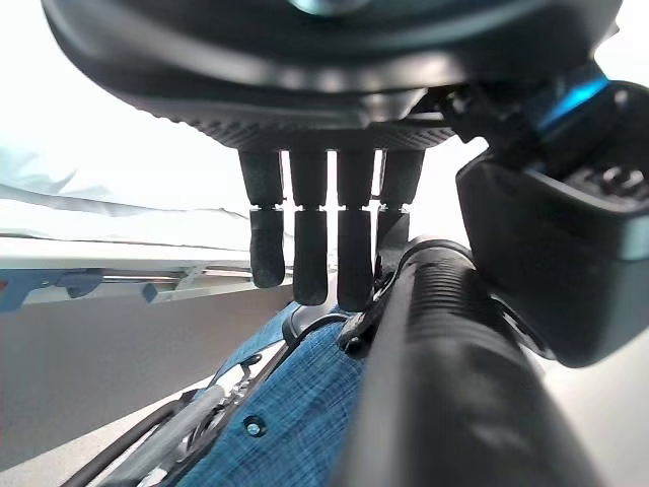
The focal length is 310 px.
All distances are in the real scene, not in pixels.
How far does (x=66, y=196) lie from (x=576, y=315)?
370mm

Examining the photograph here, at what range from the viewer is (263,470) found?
0.380 feet

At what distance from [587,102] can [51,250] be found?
360mm

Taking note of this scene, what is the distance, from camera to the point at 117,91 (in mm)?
54

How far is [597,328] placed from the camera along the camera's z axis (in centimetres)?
5.9

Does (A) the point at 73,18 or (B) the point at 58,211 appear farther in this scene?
(B) the point at 58,211

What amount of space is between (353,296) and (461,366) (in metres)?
0.06

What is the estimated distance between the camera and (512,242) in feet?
0.21

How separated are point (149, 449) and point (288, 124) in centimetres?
16.3

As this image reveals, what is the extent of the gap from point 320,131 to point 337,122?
0.02 meters

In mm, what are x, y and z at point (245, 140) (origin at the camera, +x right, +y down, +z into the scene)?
(-23, -29, 78)

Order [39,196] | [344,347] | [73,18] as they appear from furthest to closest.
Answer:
[39,196] → [344,347] → [73,18]

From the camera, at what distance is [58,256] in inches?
10.62

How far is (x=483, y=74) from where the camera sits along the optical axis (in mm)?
52

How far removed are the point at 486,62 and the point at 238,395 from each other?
0.574ft

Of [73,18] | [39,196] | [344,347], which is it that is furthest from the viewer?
[39,196]

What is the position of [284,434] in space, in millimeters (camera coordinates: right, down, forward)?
(-20, 68, 116)

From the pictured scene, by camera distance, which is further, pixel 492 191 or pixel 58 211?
pixel 58 211

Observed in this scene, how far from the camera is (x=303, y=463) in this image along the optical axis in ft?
0.37

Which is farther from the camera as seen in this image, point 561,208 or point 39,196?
point 39,196

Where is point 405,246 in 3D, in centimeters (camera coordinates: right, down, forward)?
(2.4, -0.3, 11.1)

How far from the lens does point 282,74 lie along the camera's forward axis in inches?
2.02

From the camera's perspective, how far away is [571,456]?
0.130 ft
